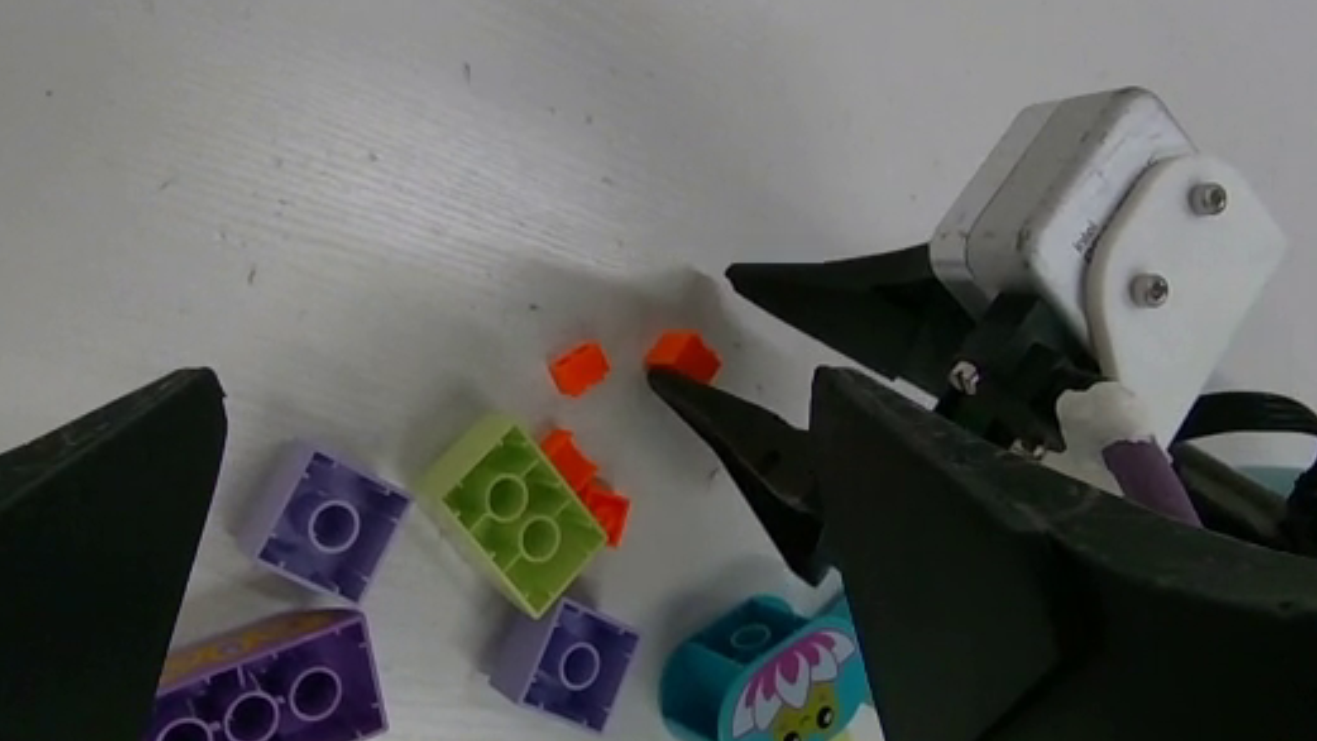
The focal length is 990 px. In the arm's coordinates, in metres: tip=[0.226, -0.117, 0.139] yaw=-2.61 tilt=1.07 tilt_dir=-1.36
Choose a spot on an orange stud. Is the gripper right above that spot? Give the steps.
Orange stud: pixel (678, 350)
Going straight down, the gripper lands at: (280, 383)
Error right in the picture: about 0.123 m
Error up in the picture: about 0.009 m
Picture right, in the arm's axes = (cos(yaw), sin(yaw)) = (cos(-2.61), sin(-2.61)) = (-0.862, -0.507)
Picture up, in the arm's axes = (-sin(yaw), cos(yaw)) = (0.507, -0.862)
Move = error right * picture right + error up * picture up = 0.123 * (-0.862, -0.507) + 0.009 * (0.507, -0.862) = (-0.101, -0.070) m
New position = tip + move = (0.226, -0.117) + (-0.101, -0.070) = (0.125, -0.187) m
Length of the move = sqrt((-0.101)^2 + (-0.070)^2) = 0.123 m
Lined up (within 0.02 m)? 0.123 >= 0.02, so no
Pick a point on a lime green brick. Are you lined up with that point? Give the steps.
Lime green brick: pixel (494, 489)
Going straight down, the gripper lands at: (280, 383)
Error right in the picture: about 0.058 m
Error up in the picture: about -0.030 m
Picture right, in the arm's axes = (cos(yaw), sin(yaw)) = (cos(-2.61), sin(-2.61)) = (-0.862, -0.507)
Picture up, in the arm's axes = (-sin(yaw), cos(yaw)) = (0.507, -0.862)
Move = error right * picture right + error up * picture up = 0.058 * (-0.862, -0.507) + (-0.030) * (0.507, -0.862) = (-0.065, -0.004) m
New position = tip + move = (0.226, -0.117) + (-0.065, -0.004) = (0.161, -0.121) m
Length of the move = sqrt((-0.065)^2 + (-0.004)^2) = 0.065 m
Lined up (within 0.02 m)? 0.065 >= 0.02, so no
